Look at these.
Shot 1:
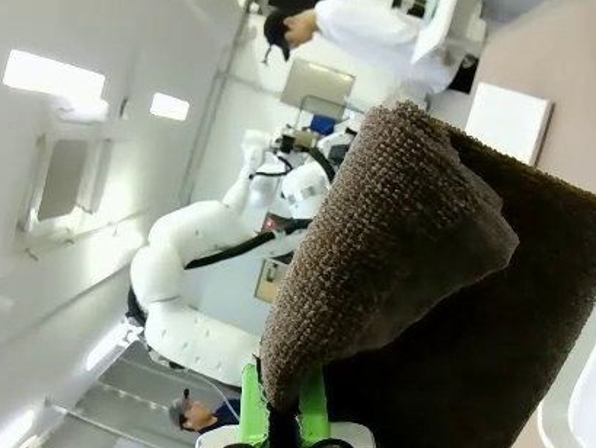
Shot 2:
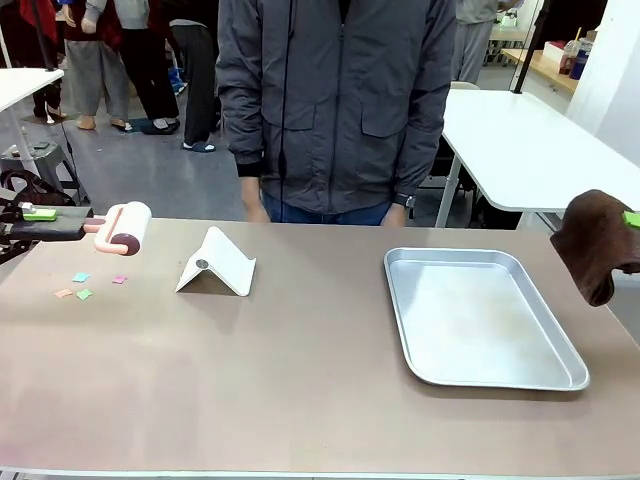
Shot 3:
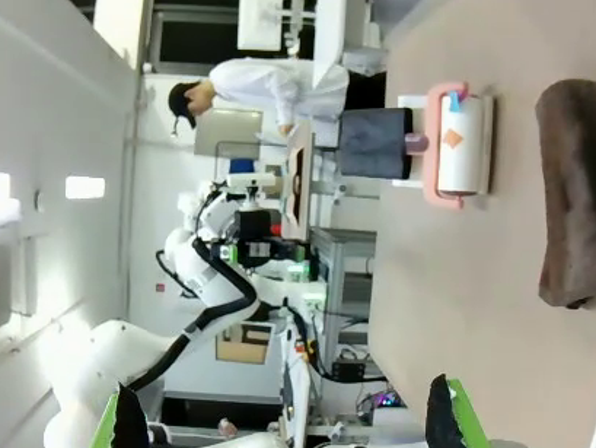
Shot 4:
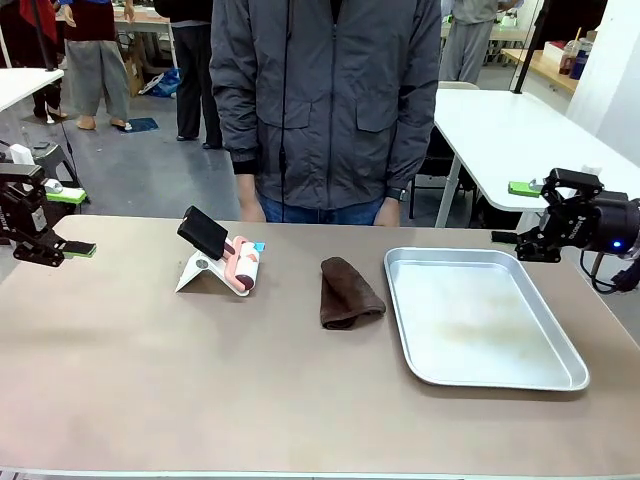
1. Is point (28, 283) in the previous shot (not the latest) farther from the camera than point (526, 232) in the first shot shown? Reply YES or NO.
YES
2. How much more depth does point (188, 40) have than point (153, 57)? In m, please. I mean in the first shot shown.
0.6m
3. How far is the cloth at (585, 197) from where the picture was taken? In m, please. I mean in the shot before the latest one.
0.3m
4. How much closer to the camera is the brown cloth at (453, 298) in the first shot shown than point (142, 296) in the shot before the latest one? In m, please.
5.5m
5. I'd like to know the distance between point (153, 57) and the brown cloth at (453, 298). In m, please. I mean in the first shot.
4.1m
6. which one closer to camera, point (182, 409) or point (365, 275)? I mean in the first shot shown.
point (365, 275)
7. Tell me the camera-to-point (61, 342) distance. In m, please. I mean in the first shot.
3.6m
